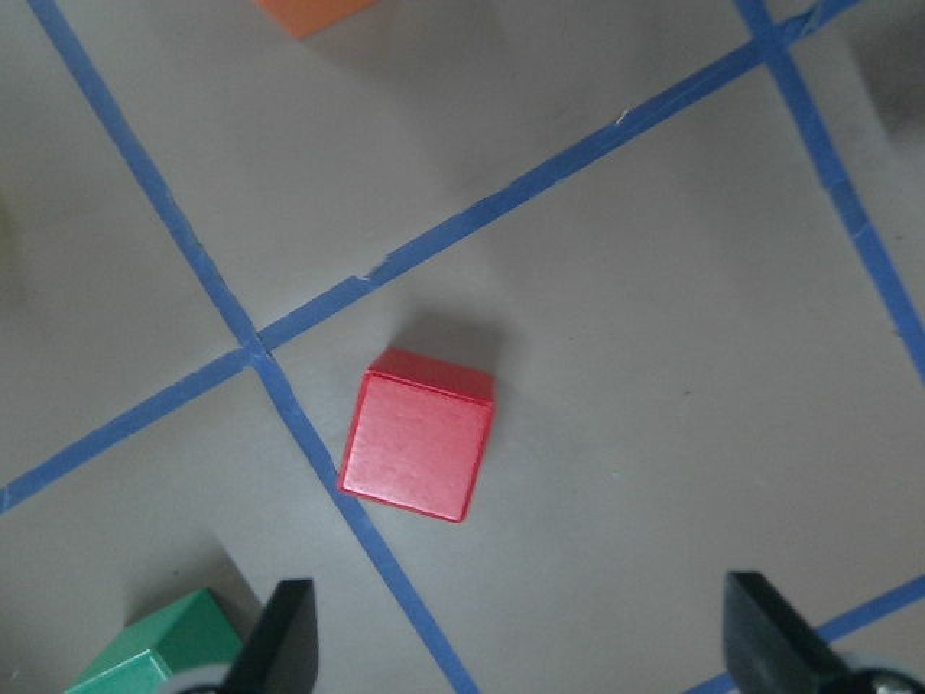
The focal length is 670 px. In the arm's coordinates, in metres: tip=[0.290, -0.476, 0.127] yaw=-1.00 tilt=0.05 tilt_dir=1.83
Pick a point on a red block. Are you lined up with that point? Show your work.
Red block: at (425, 411)
Going straight down, the gripper lands at: (508, 449)
Gap right in the picture ~ -0.030 m
Gap up in the picture ~ 0.028 m
Picture right, in the arm's axes = (cos(yaw), sin(yaw)) = (cos(-1.00), sin(-1.00)) = (0.540, -0.841)
Picture up, in the arm's axes = (-sin(yaw), cos(yaw)) = (0.841, 0.540)
Move = gap right * picture right + gap up * picture up = -0.030 * (0.540, -0.841) + 0.028 * (0.841, 0.540) = (0.007, 0.040) m
Target = tip + move = (0.290, -0.476) + (0.007, 0.040) = (0.297, -0.436) m
Distance to move = sqrt(0.007**2 + 0.040**2) = 0.041 m
Lined up (within 0.02 m)? 0.041 >= 0.02, so no
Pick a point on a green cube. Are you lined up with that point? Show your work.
Green cube: at (188, 635)
Going straight down, the gripper lands at: (508, 449)
Gap right in the picture ~ -0.135 m
Gap up in the picture ~ -0.073 m
Picture right, in the arm's axes = (cos(yaw), sin(yaw)) = (cos(-1.00), sin(-1.00)) = (0.540, -0.841)
Picture up, in the arm's axes = (-sin(yaw), cos(yaw)) = (0.841, 0.540)
Move = gap right * picture right + gap up * picture up = -0.135 * (0.540, -0.841) + (-0.073) * (0.841, 0.540) = (-0.134, 0.074) m
Target = tip + move = (0.290, -0.476) + (-0.134, 0.074) = (0.156, -0.402) m
Distance to move = sqrt((-0.134)**2 + 0.074**2) = 0.153 m
Lined up (within 0.02 m)? 0.153 >= 0.02, so no
